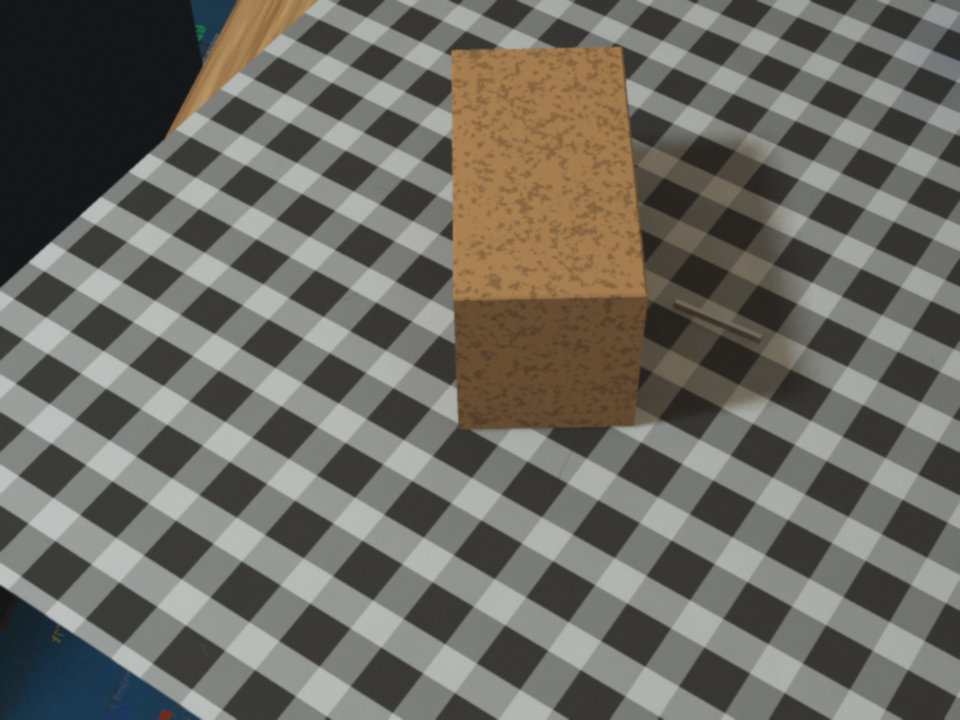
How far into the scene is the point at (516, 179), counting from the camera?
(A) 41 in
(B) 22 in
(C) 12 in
(B)
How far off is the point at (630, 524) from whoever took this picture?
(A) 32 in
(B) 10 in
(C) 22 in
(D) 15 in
(C)
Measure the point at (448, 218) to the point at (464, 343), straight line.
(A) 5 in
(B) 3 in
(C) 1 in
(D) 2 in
(A)
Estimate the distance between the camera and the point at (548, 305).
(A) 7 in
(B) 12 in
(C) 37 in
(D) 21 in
(D)
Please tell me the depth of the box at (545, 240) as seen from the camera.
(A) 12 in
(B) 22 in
(B)
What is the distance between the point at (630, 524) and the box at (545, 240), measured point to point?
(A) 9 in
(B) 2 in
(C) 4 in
(C)
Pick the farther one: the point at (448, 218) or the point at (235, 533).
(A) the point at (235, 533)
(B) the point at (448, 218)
(B)
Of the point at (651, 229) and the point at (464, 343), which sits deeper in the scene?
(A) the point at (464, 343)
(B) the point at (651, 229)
(B)
